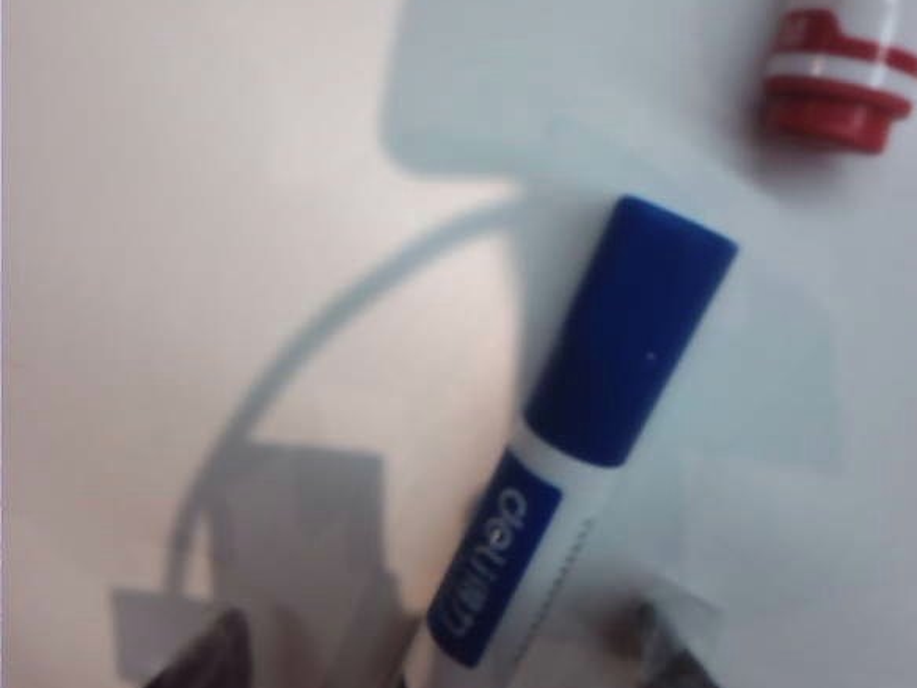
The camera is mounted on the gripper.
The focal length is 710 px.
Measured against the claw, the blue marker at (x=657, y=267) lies right.
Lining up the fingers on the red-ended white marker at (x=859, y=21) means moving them 44 mm right and 71 mm up.
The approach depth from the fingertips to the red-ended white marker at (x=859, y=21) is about 17 mm.
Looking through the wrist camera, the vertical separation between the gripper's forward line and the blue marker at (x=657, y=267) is 46 mm up.
